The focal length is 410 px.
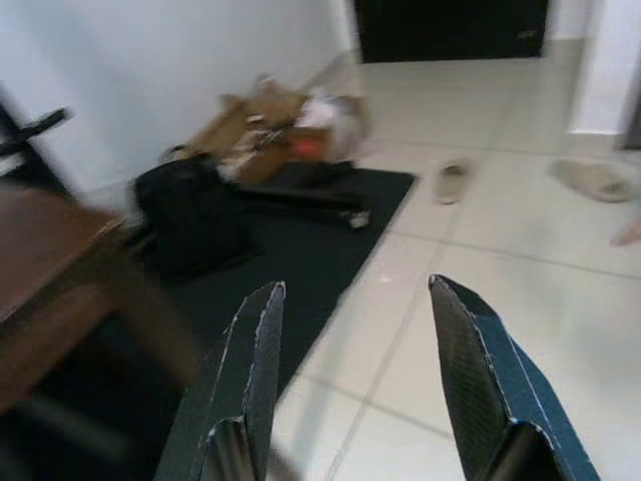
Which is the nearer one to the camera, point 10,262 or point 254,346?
point 254,346

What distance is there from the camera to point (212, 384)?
7.3 cm

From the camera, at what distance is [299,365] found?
95.5 cm

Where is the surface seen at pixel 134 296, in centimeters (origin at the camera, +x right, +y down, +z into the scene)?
(-19.3, 5.9, 41.4)

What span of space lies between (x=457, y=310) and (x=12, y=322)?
0.36 metres

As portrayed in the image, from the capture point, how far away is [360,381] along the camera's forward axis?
89.6 centimetres

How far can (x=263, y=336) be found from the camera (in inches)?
3.40

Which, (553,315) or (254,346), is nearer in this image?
(254,346)

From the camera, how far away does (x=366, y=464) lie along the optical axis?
0.77 meters

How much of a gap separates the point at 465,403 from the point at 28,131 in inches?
46.81

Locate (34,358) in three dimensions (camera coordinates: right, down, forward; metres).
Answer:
(-0.247, 0.102, 0.345)

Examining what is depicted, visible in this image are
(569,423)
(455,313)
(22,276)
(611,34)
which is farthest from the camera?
(611,34)

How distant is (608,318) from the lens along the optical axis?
86.9cm

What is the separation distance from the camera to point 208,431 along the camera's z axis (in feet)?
0.21

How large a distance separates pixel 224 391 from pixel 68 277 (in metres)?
0.35

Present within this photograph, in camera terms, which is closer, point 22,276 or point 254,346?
point 254,346

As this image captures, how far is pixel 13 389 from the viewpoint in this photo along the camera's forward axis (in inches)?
13.40

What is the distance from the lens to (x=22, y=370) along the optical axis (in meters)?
0.34

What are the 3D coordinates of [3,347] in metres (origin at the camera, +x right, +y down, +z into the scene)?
(-0.253, 0.086, 0.319)

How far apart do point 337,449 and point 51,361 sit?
0.60 m

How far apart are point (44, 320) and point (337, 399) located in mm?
659

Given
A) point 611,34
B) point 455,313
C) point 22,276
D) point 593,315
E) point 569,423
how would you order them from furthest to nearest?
point 611,34
point 593,315
point 22,276
point 455,313
point 569,423
